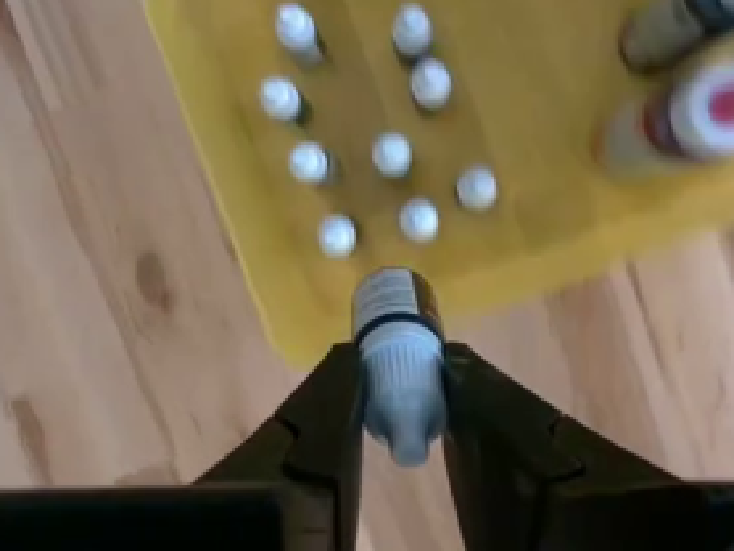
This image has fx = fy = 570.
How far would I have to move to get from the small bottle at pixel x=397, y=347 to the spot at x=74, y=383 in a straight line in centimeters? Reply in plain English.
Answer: The vector from the small bottle at pixel x=397, y=347 to the spot at x=74, y=383 has a length of 29.0 centimetres.
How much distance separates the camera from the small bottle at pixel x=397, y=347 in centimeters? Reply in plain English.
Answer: Relative to the camera, the small bottle at pixel x=397, y=347 sits at a depth of 10.2 centimetres.
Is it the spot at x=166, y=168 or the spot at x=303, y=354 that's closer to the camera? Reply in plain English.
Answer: Between the spot at x=303, y=354 and the spot at x=166, y=168, the nearer to the camera turns out to be the spot at x=303, y=354.
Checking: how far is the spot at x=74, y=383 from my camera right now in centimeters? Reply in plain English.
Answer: Measured from the camera, the spot at x=74, y=383 is 32.6 centimetres away.
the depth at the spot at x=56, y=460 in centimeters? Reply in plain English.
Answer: The spot at x=56, y=460 sits 33.1 centimetres from the camera.
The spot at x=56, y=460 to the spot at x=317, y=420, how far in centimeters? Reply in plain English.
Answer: The Euclidean distance from the spot at x=56, y=460 to the spot at x=317, y=420 measures 32.8 centimetres.
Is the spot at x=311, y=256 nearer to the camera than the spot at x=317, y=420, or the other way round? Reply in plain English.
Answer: In the depth comparison of the spot at x=317, y=420 and the spot at x=311, y=256, the closer one is the spot at x=317, y=420.
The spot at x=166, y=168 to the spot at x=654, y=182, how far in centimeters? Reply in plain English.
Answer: Between the spot at x=166, y=168 and the spot at x=654, y=182, the distance is 25.6 centimetres.
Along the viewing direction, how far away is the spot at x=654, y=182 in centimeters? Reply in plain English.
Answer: The range from the camera to the spot at x=654, y=182 is 28.7 centimetres.
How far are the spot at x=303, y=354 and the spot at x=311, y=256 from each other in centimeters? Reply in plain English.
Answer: A straight line from the spot at x=303, y=354 to the spot at x=311, y=256 would be 6.6 centimetres long.
